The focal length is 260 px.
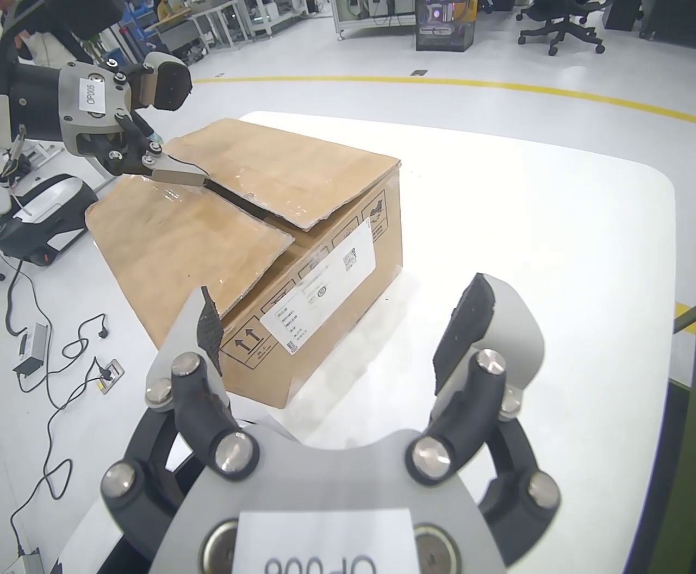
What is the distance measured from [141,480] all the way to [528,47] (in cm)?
327.5

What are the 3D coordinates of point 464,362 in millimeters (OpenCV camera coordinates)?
(41, 25, 80)

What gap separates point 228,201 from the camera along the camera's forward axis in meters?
0.236

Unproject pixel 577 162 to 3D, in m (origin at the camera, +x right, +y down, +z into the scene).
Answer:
(0.395, -0.196, 0.384)

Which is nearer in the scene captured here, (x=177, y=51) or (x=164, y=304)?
(x=164, y=304)

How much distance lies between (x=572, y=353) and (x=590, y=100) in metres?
2.184

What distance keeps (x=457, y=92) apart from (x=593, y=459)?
2.292 meters

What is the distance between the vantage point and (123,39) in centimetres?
393.6

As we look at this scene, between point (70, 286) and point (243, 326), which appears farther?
point (70, 286)

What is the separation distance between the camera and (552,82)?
5.249ft

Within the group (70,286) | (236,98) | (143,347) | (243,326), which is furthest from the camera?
(236,98)

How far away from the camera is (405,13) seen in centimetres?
248.4

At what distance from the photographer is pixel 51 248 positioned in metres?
1.679

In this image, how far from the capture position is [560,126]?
4.445 ft

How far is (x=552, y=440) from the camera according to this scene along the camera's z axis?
0.723 ft

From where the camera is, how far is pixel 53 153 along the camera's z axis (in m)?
3.071

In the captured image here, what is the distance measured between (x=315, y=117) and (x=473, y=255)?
1.853ft

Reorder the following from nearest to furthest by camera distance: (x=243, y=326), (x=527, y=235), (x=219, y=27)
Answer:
(x=243, y=326)
(x=527, y=235)
(x=219, y=27)

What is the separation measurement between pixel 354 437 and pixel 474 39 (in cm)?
344.4

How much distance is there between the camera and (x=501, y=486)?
0.065 meters

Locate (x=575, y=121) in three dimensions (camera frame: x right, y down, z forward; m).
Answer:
(1.406, -0.941, 1.350)

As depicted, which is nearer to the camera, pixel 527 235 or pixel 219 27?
pixel 527 235

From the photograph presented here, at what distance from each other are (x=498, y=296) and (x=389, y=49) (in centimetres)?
343.0
